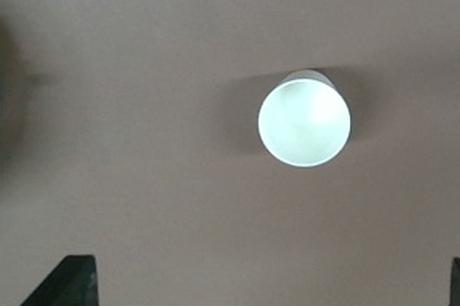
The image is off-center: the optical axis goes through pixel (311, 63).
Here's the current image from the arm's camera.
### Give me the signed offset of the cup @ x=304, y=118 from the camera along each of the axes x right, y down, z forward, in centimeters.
-0.6, 4.5, 50.1

